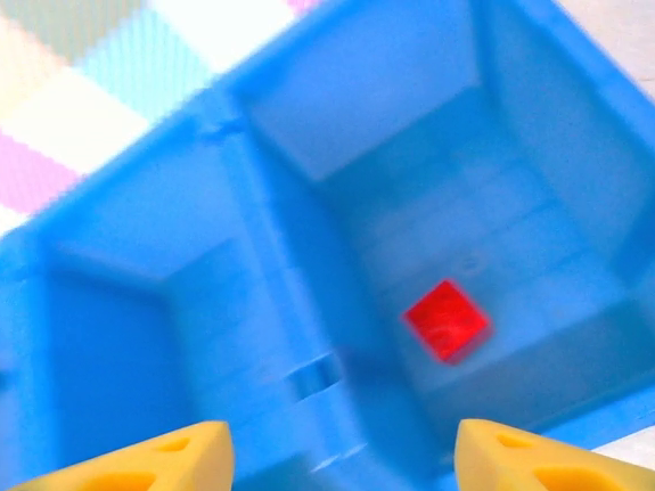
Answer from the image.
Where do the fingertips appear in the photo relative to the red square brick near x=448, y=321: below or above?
Below.
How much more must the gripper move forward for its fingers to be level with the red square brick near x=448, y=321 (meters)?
~0.135 m.
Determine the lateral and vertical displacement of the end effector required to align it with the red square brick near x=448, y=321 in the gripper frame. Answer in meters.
Right: 0.058 m, down: 0.055 m.
